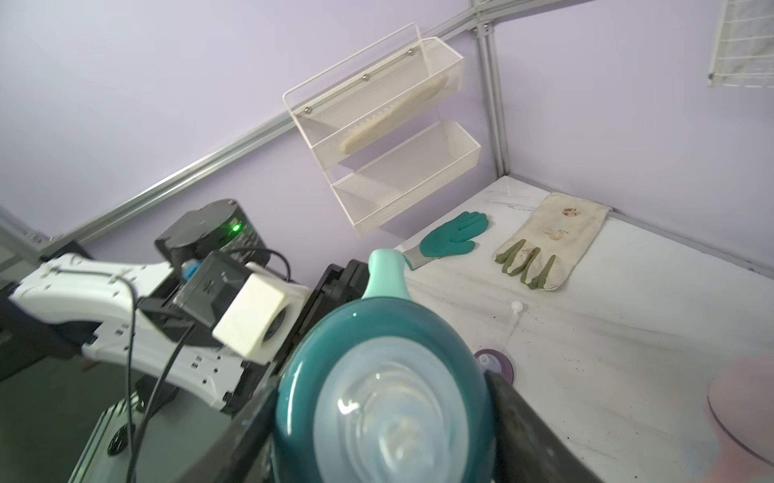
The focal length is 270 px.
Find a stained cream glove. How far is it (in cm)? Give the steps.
Position in the image: (541, 254)
Edge pixels: (528, 219), (581, 257)
Apparent span = √((581 - 528)² + (257 - 219)²) = 65 px
True span ≈ 13.3 cm
Depth = focal length × true span / apparent span = 270 × 13.3 / 65 = 55.2 cm
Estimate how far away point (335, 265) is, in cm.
20.9
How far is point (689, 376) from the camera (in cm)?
34.3
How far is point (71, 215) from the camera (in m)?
0.52
